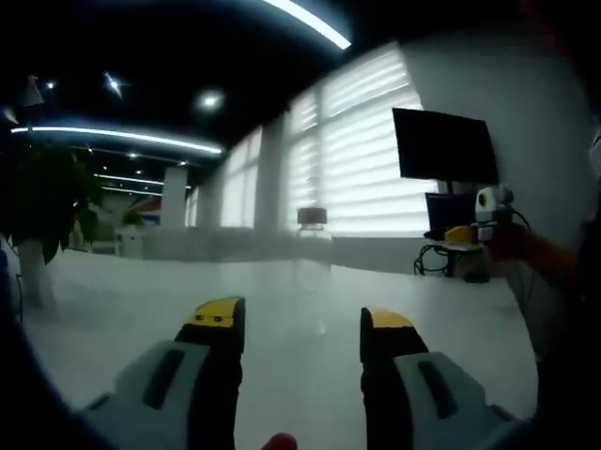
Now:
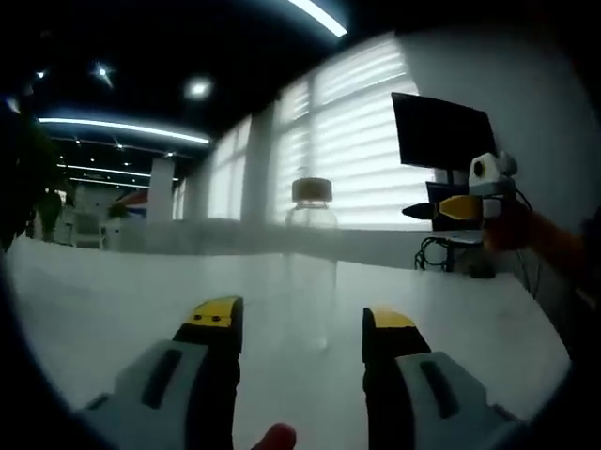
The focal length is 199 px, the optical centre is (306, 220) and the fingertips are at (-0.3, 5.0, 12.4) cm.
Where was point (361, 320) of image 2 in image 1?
[359, 319]
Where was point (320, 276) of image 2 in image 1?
[320, 280]
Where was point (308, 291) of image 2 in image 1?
[313, 293]
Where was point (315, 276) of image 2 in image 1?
[320, 280]
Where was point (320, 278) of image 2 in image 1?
[323, 283]
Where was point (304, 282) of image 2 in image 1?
[311, 286]
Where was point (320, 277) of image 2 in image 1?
[323, 281]
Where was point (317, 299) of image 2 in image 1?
[320, 303]
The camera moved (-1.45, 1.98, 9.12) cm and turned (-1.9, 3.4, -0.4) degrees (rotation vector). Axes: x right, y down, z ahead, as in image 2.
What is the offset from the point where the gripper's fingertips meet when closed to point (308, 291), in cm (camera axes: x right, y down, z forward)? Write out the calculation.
Same point in image 1: (313, 293)
Lens distortion: small
With the camera's turn undone = (313, 293) rotated by (1.9, -3.4, 0.4) degrees = (301, 286)
Shift in x = 301 - 308 = -7 px, too small to triangulate
Depth ≈ 20.7 cm
Right of the camera ≈ 0.2 cm
Down from the camera ≈ 7.7 cm
Offset = (right, down, depth) - fingertips = (0.2, 7.7, 20.7) - (-0.3, 5.0, 12.4) = (0.5, 2.7, 8.3) cm
Is that point where the fingertips would close? no
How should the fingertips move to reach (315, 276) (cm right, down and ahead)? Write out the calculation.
Same point in image 1: (320, 280)
Lens distortion: small
With the camera's turn undone = (320, 280) rotated by (1.9, -3.4, 0.4) degrees = (308, 273)
Shift in x = 308 - 315 = -7 px, too small to triangulate
Depth ≈ 20.7 cm
Right of the camera = (x - centre x) * depth / focal length = (315 - 306) * 20.7 / 199 = 0.9 cm
Down from the camera = (y - centre y) * depth / focal length = (276 - 220) * 20.7 / 199 = 5.8 cm
Offset = (right, down, depth) - fingertips = (0.9, 5.8, 20.7) - (-0.3, 5.0, 12.4) = (1.2, 0.8, 8.3) cm
Is that point where the fingertips would close? no
